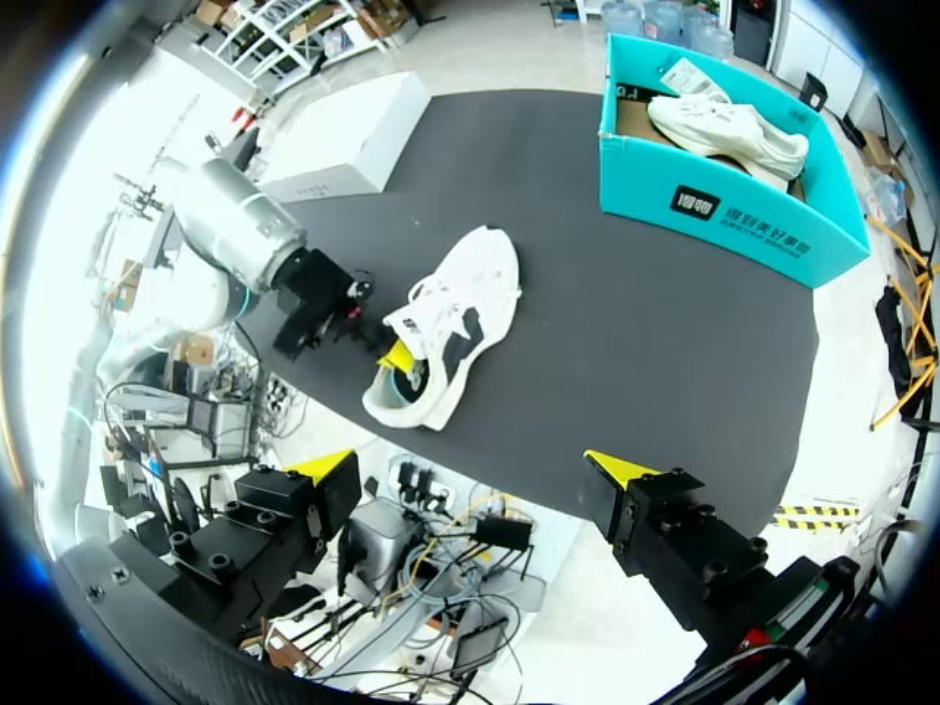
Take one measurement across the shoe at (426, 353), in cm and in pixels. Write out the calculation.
True size ~ 28.0 cm
Opposite edges: (381, 422), (506, 235)
Size in pixels = sqrt((506 - 381)**2 + (422 - 235)**2) = 225 px
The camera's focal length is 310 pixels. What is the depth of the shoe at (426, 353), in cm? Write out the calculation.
Distance from the camera = focal length * true size / size in pixels = 310 * 28.0 / 225 = 38.6 cm
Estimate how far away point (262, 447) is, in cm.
160.3
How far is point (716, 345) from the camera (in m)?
0.32
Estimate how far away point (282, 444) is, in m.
1.55
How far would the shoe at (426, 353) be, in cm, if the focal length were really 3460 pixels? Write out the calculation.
Distance from the camera = focal length * true size / size in pixels = 3460 * 28.0 / 225 = 430.6 cm
